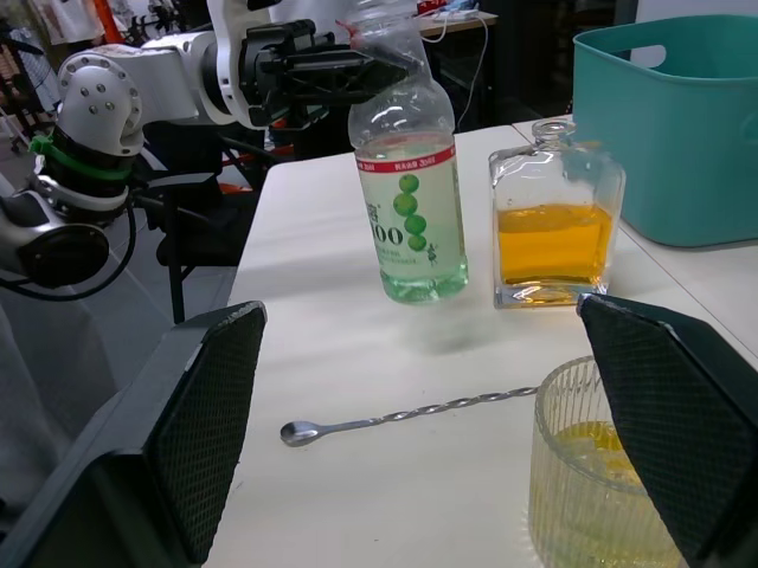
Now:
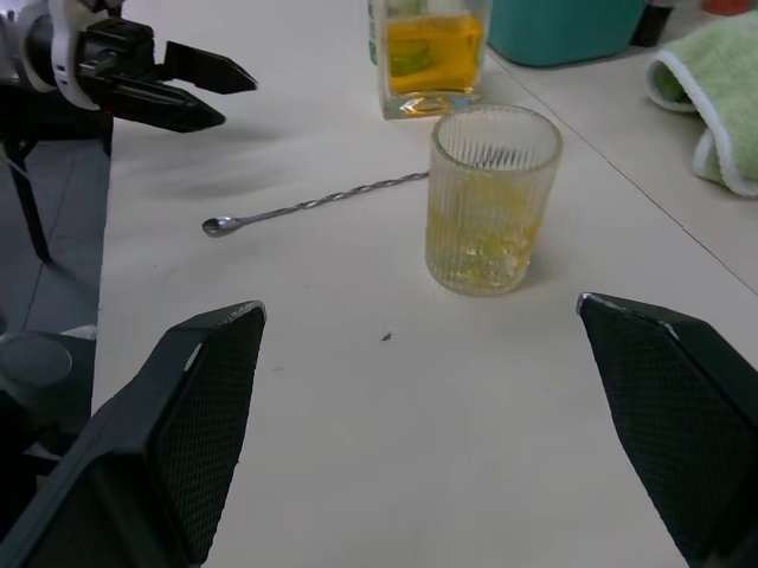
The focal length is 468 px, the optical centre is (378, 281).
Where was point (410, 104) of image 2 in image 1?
[525, 292]
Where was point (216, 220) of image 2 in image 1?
[294, 425]
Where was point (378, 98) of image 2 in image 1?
[490, 284]
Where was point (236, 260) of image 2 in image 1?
[306, 484]
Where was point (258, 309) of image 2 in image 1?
on the gripper
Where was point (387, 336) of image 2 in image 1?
out of view
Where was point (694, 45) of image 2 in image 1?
out of view
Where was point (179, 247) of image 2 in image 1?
[253, 456]
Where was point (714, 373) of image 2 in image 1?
on the gripper
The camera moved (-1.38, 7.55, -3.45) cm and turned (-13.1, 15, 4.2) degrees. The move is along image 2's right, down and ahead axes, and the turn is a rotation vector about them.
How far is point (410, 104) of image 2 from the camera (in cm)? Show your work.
Same point in image 1: (525, 292)
Lens distortion: small
Without the rotation = (525, 292) rotated by (13.1, -15, -4.2) degrees = (396, 179)
Disparity in y = 179 - 104 = 75 px
Pixels from centre = 179 - 281 = -102 px
Depth = (focal length · move down - pixels from centre · move ahead) / disparity = (468 · 7.55 - (-102) · (-3.45)) / 75 = (3533.4 - 351.9) / 75 = 3181.5 / 75 = 42.4 cm
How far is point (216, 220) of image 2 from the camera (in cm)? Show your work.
Same point in image 1: (294, 425)
Lens distortion: small
Without the rotation = (294, 425) rotated by (13.1, -15, -4.2) degrees = (173, 331)
Disparity in y = 331 - 220 = 111 px
Pixels from centre = 331 - 281 = 50 px
Depth = (focal length · move down - pixels from centre · move ahead) / disparity = (468 · 7.55 - 50 · (-3.45)) / 111 = (3533.4 - (-172.5)) / 111 = 3705.9 / 111 = 33.4 cm
